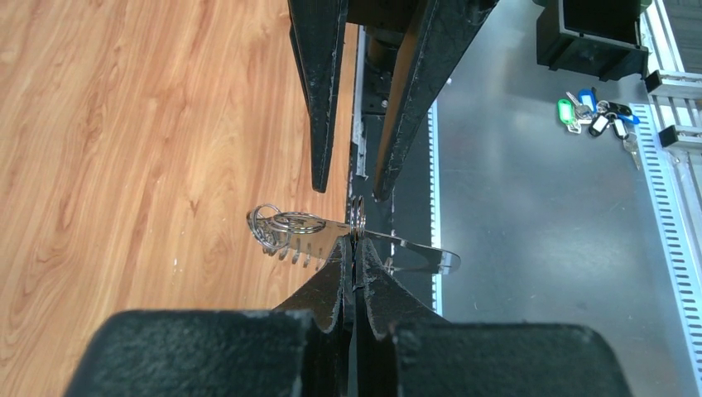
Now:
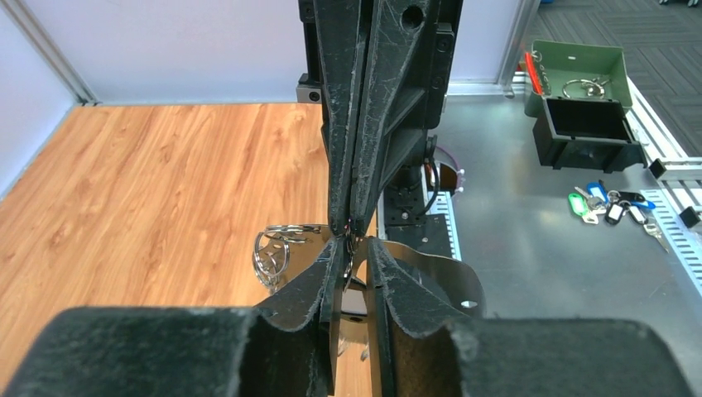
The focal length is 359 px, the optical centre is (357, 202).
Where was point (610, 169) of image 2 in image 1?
[606, 76]
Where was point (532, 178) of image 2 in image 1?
[523, 77]
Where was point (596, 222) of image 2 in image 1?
[579, 131]
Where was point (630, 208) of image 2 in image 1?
[615, 121]
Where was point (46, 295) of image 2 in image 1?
out of view
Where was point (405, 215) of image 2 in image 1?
[385, 103]
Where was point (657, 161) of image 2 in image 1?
[656, 73]
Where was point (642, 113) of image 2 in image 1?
[655, 16]
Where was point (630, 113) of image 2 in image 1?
[643, 14]
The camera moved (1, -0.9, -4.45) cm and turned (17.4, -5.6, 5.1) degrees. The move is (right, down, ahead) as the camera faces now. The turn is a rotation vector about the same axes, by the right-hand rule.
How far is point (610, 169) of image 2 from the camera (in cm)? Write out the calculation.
In image 1: (606, 76)
Lens distortion: small
Without the rotation = (606, 76) rotated by (-17.4, 5.6, -5.1) degrees = (634, 162)
Disparity in x = 634 − 610 = 24 px
Pixels from centre = 634 − 357 = 277 px
Depth = (focal length × move right − pixels from centre × move ahead) ÷ disparity = (359 × 1 − 277 × (-4.45)) ÷ 24 = (359 − (-1232.65)) ÷ 24 = 1591.65 ÷ 24 = 66.3 cm
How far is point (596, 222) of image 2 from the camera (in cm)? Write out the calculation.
In image 1: (579, 131)
Lens distortion: small
Without the rotation = (579, 131) rotated by (-17.4, 5.6, -5.1) degrees = (622, 218)
Disparity in x = 622 − 596 = 26 px
Pixels from centre = 622 − 357 = 265 px
Depth = (focal length × move right − pixels from centre × move ahead) ÷ disparity = (359 × 1 − 265 × (-4.45)) ÷ 26 = (359 − (-1179.25)) ÷ 26 = 1538.25 ÷ 26 = 59.2 cm
